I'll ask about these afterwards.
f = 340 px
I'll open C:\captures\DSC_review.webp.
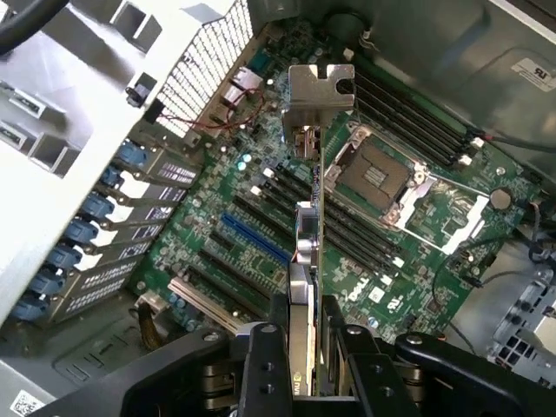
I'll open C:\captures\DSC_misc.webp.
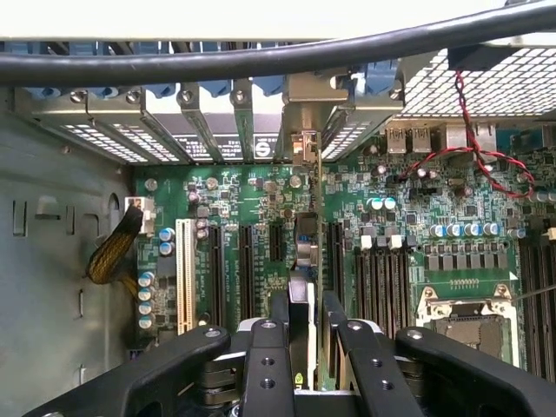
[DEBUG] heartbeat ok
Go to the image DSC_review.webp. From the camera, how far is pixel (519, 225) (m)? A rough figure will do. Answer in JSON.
{"value_m": 0.33}
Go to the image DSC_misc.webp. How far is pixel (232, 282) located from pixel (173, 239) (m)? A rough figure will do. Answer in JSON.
{"value_m": 0.05}
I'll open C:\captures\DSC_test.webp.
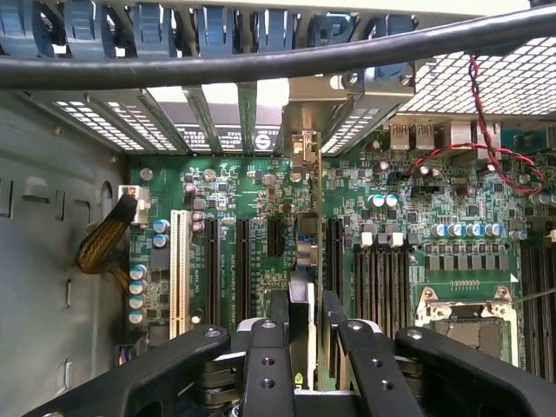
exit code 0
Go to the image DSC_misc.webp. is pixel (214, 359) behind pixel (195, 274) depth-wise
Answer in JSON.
{"value": false}
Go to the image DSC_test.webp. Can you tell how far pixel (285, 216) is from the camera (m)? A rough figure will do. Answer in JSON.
{"value_m": 0.23}
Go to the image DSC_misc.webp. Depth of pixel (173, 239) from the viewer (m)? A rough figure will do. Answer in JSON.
{"value_m": 0.23}
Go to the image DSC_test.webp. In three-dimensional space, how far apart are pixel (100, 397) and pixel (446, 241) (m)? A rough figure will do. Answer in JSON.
{"value_m": 0.23}
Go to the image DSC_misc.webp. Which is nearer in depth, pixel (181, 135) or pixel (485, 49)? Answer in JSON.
{"value": "pixel (485, 49)"}
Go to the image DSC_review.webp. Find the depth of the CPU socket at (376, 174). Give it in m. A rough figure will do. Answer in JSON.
{"value_m": 0.33}
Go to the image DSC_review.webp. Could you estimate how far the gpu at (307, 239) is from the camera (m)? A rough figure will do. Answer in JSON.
{"value_m": 0.15}
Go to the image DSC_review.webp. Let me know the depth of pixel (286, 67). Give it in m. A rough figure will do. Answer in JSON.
{"value_m": 0.34}
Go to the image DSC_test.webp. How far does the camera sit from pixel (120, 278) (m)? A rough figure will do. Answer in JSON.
{"value_m": 0.22}
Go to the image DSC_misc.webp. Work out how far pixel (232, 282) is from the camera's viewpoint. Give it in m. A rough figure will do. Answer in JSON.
{"value_m": 0.24}
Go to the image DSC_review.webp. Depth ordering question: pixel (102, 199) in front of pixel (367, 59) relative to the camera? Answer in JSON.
{"value": true}
